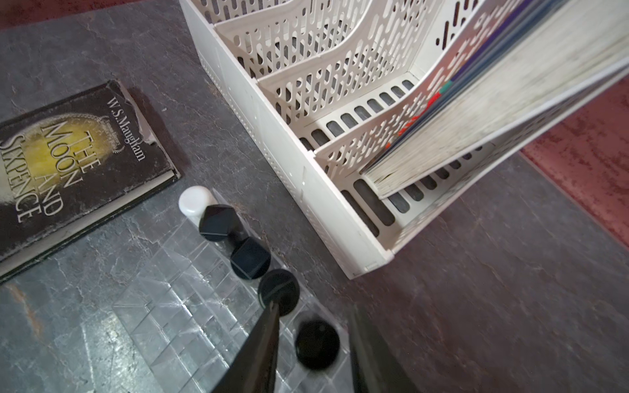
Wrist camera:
(1) can u tell if the white lipstick is left or right of gripper
[1] left
[2] right
Solution: [1]
(2) If I want the fingers aimed exactly at the white file rack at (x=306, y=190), how do I shift them without going forward?
Solution: 0.5 cm left, then 0.7 cm up
(3) Ignoring left-right and up-down, how far ahead of the fingers along the approach axis is the white file rack?
[1] 10.4 cm
[2] 21.5 cm
[3] 44.7 cm
[4] 5.0 cm
Solution: [1]
(4) Compute the distance along the gripper's forward axis from the finger tips to the white lipstick.
[1] 2.3 cm
[2] 4.8 cm
[3] 21.4 cm
[4] 10.1 cm
Solution: [2]
